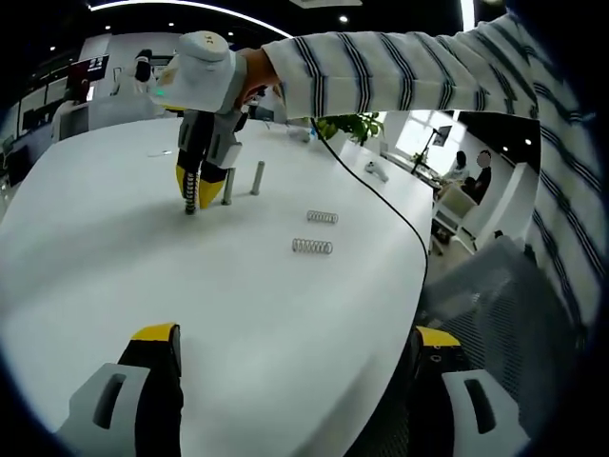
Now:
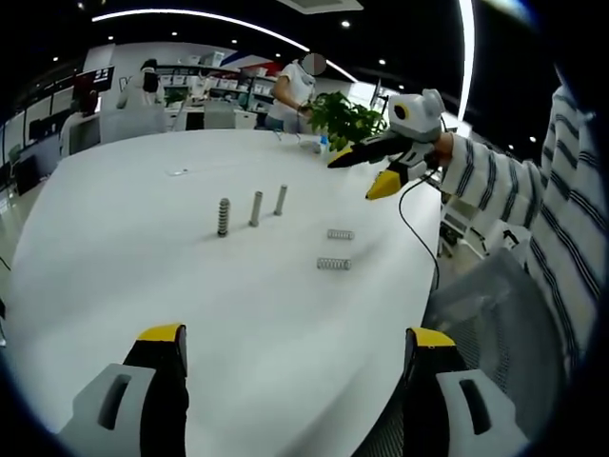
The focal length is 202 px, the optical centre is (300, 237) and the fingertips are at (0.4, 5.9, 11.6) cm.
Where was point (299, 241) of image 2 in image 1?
[275, 221]
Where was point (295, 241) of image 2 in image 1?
[270, 221]
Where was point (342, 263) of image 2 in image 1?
[321, 246]
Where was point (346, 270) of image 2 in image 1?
[326, 254]
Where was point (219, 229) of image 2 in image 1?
[187, 206]
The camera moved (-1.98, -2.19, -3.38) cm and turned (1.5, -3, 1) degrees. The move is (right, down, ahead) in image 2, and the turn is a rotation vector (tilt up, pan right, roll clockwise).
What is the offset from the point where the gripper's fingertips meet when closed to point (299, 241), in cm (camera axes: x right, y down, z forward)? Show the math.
In image 1: (275, 221)
Lens distortion: small
Corrected for the turn = (275, 221) rotated by (-1.5, 3, -1) degrees = (285, 227)
Disparity in x = 285 − 299 = -14 px
Pixels from centre = 285 − 300 = -15 px
Depth = (focal length × move right − pixels from centre × move ahead) / disparity = (202 × (-1.98) − (-15) × (-3.38)) / (-14) = (-399.96 − 50.7) / (-14) = -450.66 / (-14) = 32.2 cm
Right of the camera = (x − centre x) × depth / focal length = (299 − 300) × 32.2 / 202 = -0.2 cm
Down from the camera = (y − centre y) × depth / focal length = (241 − 237) × 32.2 / 202 = 0.6 cm
From the fingertips = (right, down, depth) − fingertips = (-0.2, 0.6, 32.2) − (0.4, 5.9, 11.6) = (-0.6, -5.3, 20.6) cm
Between the fingers? no
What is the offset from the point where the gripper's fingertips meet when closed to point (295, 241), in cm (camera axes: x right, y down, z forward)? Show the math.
In image 1: (270, 221)
Lens distortion: small
Corrected for the turn = (270, 221) rotated by (-1.5, 3, -1) degrees = (281, 227)
Disparity in x = 281 − 295 = -14 px
Pixels from centre = 281 − 300 = -19 px
Depth = (focal length × move right − pixels from centre × move ahead) / disparity = (202 × (-1.98) − (-19) × (-3.38)) / (-14) = (-399.96 − 64.22) / (-14) = -464.18 / (-14) = 33.2 cm
Right of the camera = (x − centre x) × depth / focal length = (295 − 300) × 33.2 / 202 = -0.8 cm
Down from the camera = (y − centre y) × depth / focal length = (241 − 237) × 33.2 / 202 = 0.7 cm
From the fingertips = (right, down, depth) − fingertips = (-0.8, 0.7, 33.2) − (0.4, 5.9, 11.6) = (-1.2, -5.2, 21.6) cm
Between the fingers? no
